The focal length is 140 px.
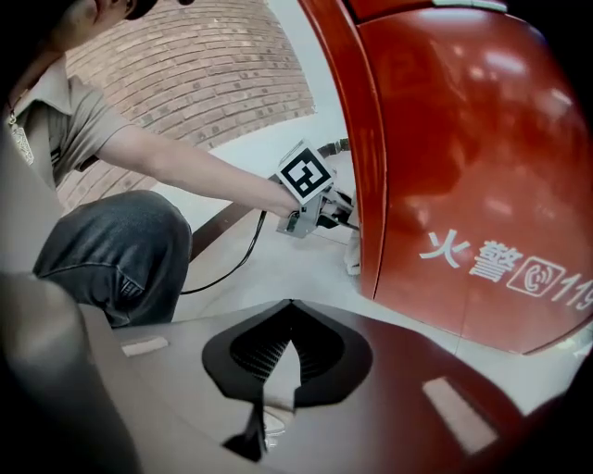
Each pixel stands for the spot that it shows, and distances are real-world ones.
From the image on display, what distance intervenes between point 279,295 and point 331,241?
0.188 m

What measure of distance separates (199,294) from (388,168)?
0.523 m

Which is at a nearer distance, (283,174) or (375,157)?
(375,157)

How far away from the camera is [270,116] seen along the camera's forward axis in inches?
26.46

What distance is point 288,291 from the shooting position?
298 millimetres

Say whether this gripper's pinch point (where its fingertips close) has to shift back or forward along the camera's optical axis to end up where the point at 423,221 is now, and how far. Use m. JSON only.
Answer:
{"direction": "back", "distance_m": 0.023}

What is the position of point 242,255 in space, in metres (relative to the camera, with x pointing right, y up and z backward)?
(-0.172, -0.076, -0.447)

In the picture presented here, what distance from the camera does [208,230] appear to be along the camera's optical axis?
1.880 feet

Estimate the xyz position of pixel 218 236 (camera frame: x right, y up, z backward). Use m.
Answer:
(-0.356, -0.020, -0.611)

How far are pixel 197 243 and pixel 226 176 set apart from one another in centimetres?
48.9

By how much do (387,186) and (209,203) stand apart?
0.656 meters

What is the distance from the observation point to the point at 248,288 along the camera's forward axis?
1.105 feet

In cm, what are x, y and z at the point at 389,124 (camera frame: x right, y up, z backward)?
(5.7, 6.4, -6.1)

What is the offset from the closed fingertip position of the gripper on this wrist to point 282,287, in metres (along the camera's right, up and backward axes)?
(-0.020, -0.075, -0.202)

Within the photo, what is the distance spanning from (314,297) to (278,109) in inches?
38.86

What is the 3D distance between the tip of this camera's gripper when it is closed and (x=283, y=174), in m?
0.160

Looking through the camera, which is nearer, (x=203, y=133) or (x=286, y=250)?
(x=286, y=250)

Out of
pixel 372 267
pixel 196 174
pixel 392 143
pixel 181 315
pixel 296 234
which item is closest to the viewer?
pixel 392 143

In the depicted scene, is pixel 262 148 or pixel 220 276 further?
pixel 262 148

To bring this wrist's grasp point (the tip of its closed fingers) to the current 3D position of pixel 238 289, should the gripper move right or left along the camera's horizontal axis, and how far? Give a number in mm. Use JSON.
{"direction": "left", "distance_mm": 141}

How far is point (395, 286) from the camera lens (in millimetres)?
152

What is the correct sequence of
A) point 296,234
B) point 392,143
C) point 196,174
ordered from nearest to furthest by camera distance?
point 392,143
point 196,174
point 296,234

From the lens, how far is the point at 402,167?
0.237ft

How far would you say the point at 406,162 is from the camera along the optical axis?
0.069 m

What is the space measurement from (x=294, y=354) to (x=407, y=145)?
0.303 meters

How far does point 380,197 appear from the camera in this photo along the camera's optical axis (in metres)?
0.098

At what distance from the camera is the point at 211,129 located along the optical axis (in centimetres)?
50.5
